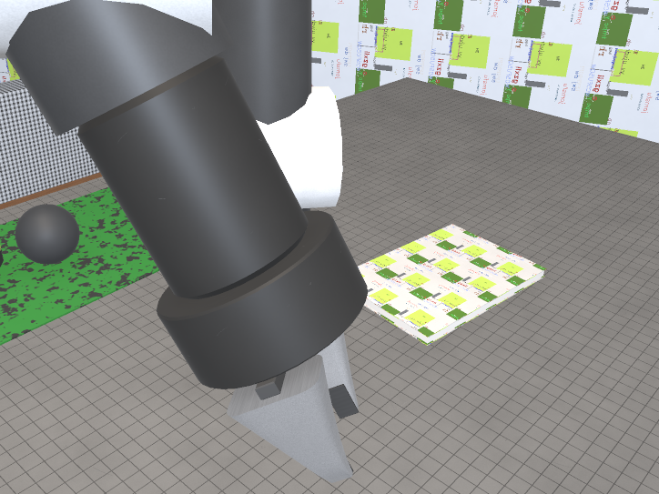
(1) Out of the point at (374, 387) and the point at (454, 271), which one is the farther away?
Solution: the point at (454, 271)
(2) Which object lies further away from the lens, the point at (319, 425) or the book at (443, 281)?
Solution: the book at (443, 281)
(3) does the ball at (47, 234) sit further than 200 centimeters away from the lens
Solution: no
